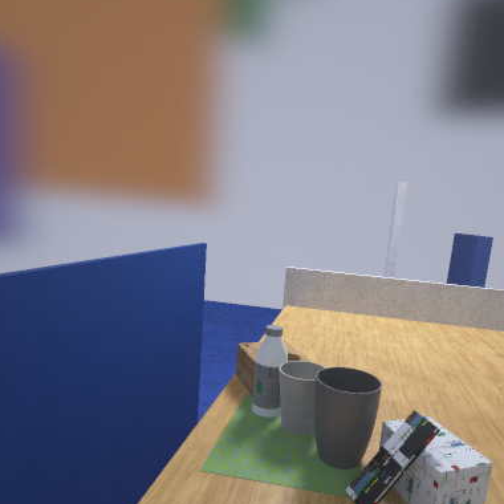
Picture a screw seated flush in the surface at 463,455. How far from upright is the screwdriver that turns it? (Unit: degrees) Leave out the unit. 0
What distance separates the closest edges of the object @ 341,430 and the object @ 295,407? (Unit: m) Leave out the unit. 0.011
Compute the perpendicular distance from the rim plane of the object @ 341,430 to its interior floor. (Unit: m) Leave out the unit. 0.120
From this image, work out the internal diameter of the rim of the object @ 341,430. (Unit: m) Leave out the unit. 0.092
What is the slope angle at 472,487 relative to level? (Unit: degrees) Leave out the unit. 90
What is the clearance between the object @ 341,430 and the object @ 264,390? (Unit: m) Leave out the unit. 0.099
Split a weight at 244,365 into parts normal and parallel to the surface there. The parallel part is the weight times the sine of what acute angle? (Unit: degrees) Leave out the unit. 90
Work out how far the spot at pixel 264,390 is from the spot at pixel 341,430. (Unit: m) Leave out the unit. 0.188
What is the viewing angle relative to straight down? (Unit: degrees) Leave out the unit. 84
